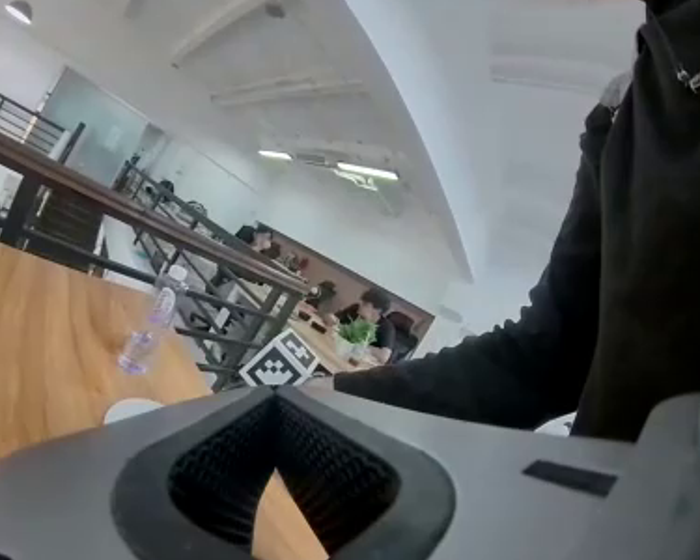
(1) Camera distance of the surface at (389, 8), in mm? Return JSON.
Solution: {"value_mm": 1008}
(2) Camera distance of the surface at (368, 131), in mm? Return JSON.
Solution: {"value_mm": 3988}
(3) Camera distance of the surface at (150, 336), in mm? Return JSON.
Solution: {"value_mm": 421}
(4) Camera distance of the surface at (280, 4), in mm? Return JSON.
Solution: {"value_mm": 1629}
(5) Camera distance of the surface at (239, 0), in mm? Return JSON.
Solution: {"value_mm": 2272}
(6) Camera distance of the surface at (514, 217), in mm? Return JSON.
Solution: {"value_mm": 4024}
